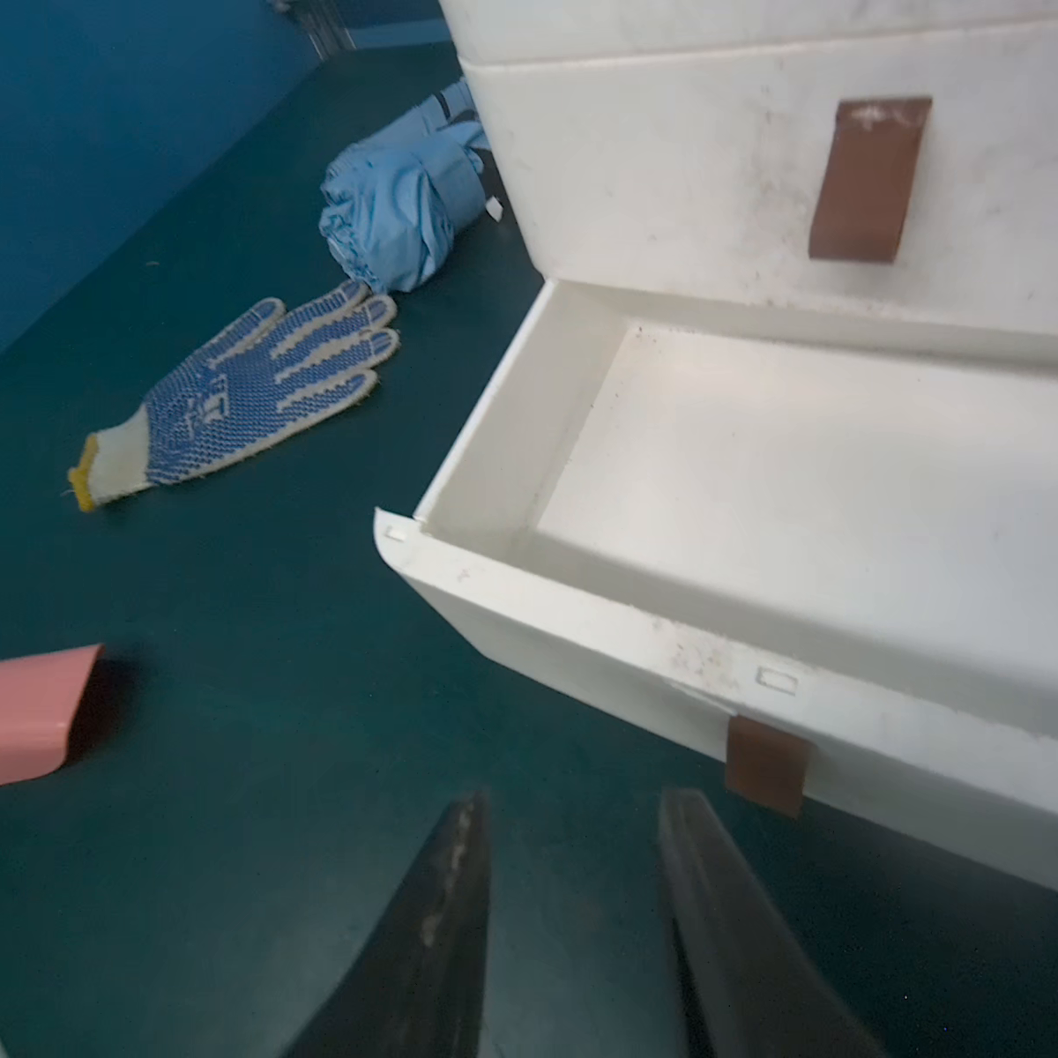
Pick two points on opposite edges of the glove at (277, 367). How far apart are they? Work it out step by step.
True span ≈ 23.6 cm
Opposite edges: (68, 474), (395, 307)
Span in pixels = sqrt((395 - 68)^2 + (474 - 307)^2) = 367 px
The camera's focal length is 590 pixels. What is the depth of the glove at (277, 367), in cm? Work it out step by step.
Distance = focal length * true span / span in pixels = 590 * 23.6 / 367 = 37.9 cm
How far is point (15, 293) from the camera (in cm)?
56.2
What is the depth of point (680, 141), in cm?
18.2
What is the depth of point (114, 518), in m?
0.373
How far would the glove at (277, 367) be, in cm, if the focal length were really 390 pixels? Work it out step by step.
Distance = focal length * true span / span in pixels = 390 * 23.6 / 367 = 25.1 cm
